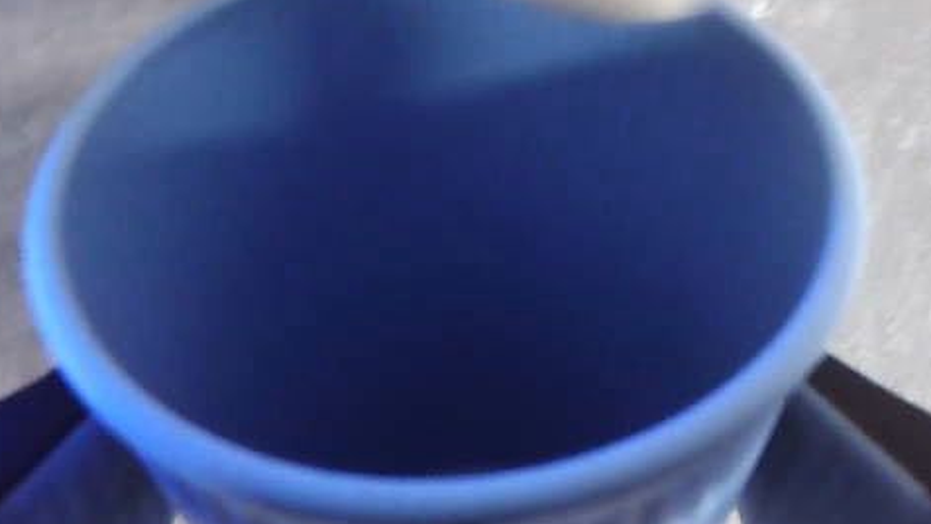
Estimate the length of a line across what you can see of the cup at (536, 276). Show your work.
Physical size ≈ 7.0 cm
Edge pixels: (22, 276), (851, 276)
Size in pixels = 851 − 22 = 829 px
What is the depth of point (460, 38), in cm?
11.7
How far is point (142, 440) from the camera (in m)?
0.06
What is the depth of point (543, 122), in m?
0.12
